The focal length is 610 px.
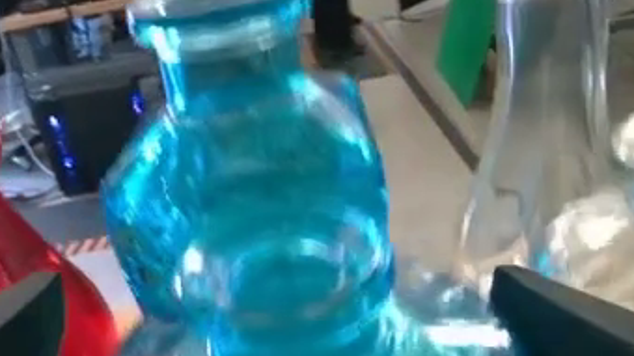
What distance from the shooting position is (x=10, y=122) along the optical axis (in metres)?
3.334

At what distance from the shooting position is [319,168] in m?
0.136

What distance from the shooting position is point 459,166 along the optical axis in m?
2.603

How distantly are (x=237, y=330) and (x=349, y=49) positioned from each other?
14.618 feet

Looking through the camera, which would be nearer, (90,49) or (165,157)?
(165,157)

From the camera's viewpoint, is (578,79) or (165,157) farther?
(578,79)

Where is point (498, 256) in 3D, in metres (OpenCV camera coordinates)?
(0.053, 0.023, 0.189)

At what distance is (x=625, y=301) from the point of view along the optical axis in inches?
4.43

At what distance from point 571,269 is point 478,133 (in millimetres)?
2866

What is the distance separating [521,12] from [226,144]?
8.4cm

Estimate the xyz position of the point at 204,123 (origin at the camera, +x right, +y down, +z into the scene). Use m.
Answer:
(-0.026, -0.013, 0.139)

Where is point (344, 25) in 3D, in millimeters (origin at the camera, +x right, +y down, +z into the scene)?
(171, -1076, 4360)

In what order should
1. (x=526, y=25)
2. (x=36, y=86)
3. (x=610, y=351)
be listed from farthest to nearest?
(x=36, y=86), (x=526, y=25), (x=610, y=351)

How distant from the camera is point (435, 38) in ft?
14.337

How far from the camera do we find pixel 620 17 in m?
3.458

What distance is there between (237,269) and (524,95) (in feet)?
0.361

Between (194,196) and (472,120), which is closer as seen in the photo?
(194,196)

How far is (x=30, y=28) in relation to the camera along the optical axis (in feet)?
9.051

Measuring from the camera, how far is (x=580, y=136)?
17.2 centimetres

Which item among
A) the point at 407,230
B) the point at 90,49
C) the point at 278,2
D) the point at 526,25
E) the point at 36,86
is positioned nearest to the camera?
the point at 278,2

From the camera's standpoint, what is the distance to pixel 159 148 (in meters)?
0.141

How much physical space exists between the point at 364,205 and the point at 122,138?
280.9 cm

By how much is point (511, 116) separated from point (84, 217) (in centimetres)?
262.9
